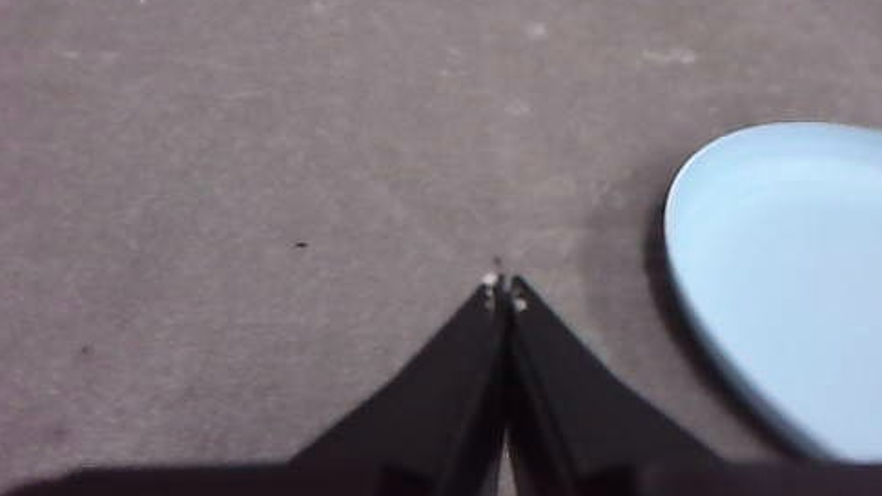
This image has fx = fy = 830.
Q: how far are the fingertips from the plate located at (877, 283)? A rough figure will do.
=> 25 centimetres.
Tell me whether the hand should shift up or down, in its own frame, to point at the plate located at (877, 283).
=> Down.
